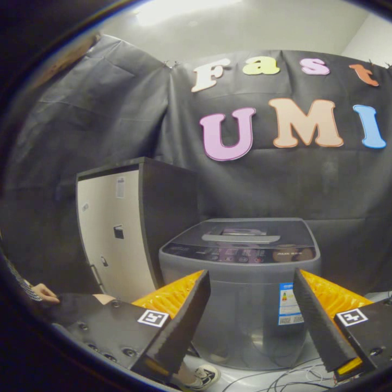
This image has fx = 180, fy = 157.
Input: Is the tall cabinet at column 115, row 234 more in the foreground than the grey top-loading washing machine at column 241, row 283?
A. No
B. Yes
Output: A
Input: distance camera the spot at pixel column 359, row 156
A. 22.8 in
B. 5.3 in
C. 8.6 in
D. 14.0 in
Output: A
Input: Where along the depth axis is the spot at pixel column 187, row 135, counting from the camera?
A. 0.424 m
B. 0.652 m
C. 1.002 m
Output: C
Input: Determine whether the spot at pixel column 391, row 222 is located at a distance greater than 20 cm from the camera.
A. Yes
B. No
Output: A
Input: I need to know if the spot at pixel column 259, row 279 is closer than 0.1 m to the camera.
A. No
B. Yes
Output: A
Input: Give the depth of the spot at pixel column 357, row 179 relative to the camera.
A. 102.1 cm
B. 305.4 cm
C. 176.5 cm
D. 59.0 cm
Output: D
